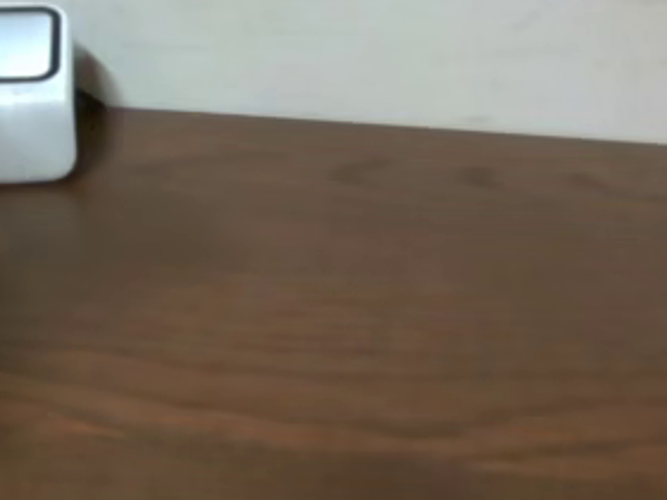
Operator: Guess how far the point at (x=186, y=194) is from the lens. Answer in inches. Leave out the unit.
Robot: 19.4
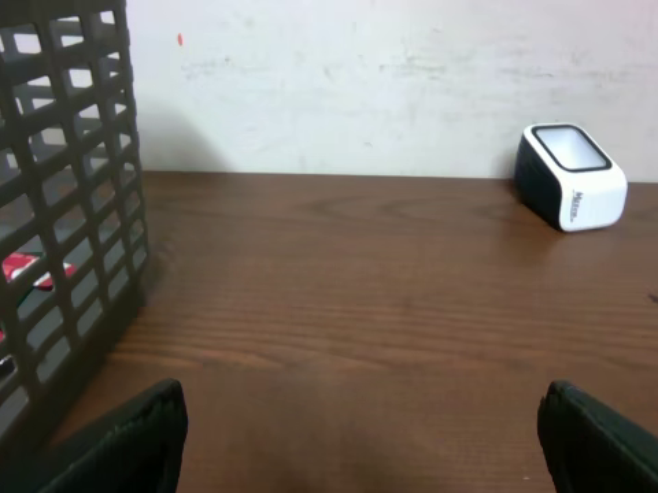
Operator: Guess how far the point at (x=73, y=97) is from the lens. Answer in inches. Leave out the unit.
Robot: 9.2
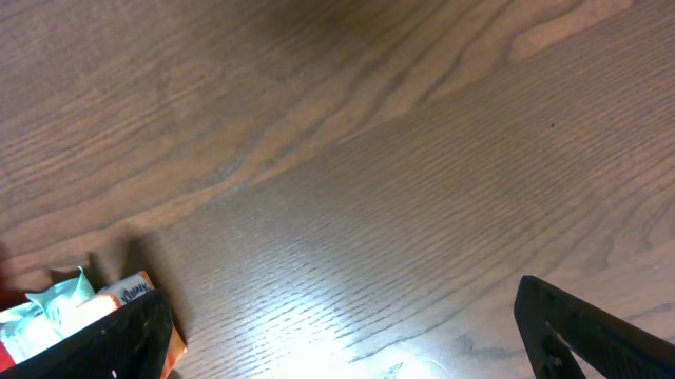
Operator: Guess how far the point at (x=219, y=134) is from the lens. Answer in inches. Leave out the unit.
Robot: 10.4
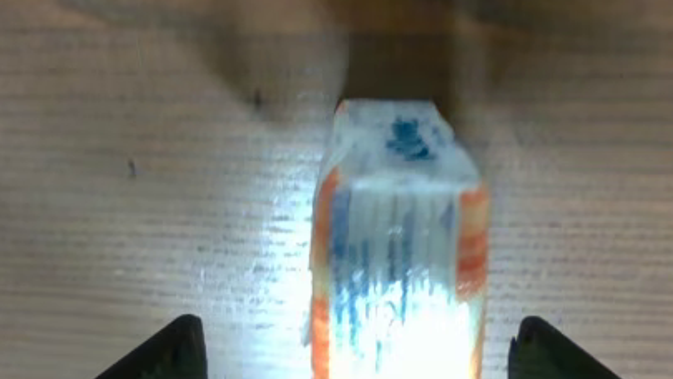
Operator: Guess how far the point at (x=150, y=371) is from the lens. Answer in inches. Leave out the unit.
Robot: 3.0
